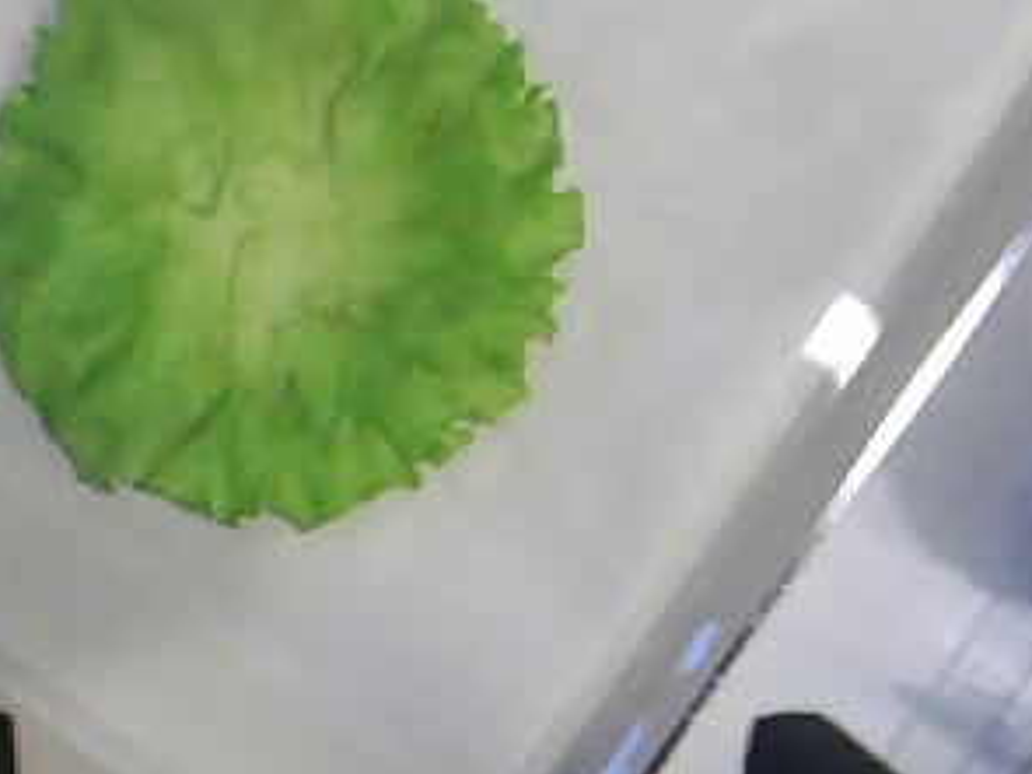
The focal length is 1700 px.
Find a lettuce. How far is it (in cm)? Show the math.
Location: (281, 218)
Opposite edges: (28, 397), (502, 32)
Size in pixels = √((502 − 28)² + (397 − 32)²) = 598 px
True size ≈ 11.4 cm
Distance = focal length × true size ÷ size in pixels = 1700 × 11.4 ÷ 598 = 32.4 cm
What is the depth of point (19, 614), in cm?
34.9
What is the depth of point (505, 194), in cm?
31.4
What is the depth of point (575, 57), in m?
0.328
